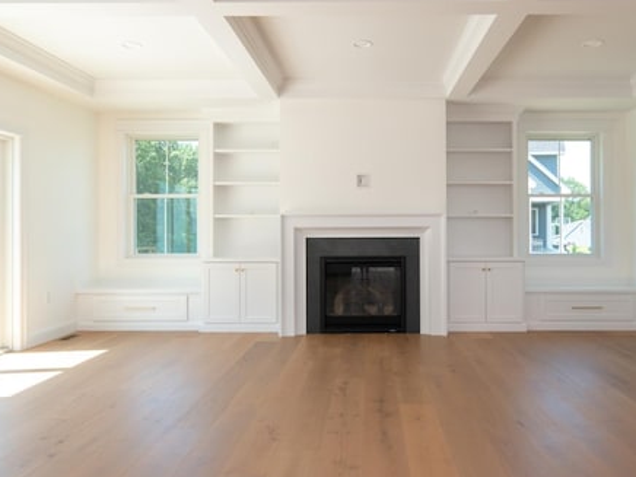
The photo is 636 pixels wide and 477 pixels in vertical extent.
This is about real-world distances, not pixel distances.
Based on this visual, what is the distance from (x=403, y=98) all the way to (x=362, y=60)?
0.83 m

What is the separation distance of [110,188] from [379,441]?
458 cm

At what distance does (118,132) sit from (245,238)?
1.92 meters

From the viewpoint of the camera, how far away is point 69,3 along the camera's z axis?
2897 mm

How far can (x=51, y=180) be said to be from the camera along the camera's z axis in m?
5.03

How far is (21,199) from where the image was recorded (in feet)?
15.3

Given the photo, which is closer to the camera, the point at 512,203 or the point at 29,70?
the point at 29,70

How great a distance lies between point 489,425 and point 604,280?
3497 mm

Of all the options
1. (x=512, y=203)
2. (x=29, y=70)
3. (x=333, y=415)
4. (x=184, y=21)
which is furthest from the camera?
(x=512, y=203)

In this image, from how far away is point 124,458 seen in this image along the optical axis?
7.89 ft

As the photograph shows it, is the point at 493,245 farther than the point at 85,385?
Yes

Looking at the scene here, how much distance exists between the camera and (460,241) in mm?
5248

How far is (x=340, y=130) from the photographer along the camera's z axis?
4852 mm

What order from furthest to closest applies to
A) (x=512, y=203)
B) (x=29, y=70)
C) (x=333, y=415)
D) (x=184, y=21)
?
(x=512, y=203) → (x=29, y=70) → (x=184, y=21) → (x=333, y=415)

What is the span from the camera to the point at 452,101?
190 inches

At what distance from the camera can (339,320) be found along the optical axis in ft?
16.5

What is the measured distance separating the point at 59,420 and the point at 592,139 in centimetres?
568

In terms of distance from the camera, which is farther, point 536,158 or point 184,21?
point 536,158

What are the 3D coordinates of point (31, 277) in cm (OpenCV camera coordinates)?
(-266, 36, 483)

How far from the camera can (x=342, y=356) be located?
408 centimetres

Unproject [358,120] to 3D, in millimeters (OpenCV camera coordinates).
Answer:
(424, -1222, 4826)

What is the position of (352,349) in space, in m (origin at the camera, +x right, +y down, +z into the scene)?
(0.32, 1.00, 4.31)

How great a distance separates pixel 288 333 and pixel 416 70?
287 cm
